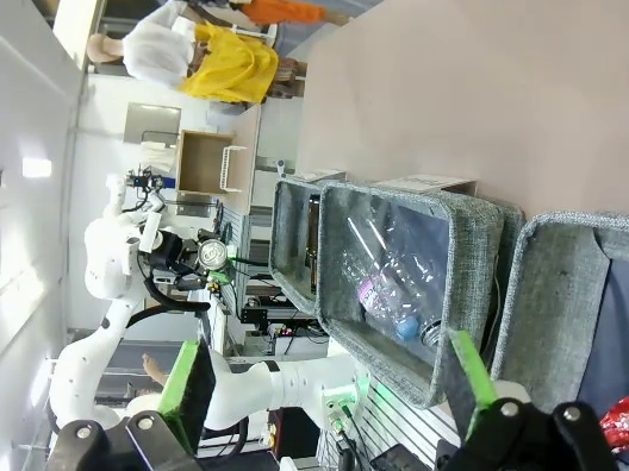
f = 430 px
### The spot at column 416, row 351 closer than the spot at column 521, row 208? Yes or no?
no

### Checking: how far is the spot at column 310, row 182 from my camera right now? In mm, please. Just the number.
789

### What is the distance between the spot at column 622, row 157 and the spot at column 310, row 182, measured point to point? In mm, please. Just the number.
562

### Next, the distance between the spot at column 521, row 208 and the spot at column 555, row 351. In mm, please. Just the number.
150

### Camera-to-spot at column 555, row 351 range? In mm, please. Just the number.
337

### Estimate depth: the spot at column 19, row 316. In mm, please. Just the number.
3256

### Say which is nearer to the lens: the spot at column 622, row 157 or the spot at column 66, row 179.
spot at column 622, row 157

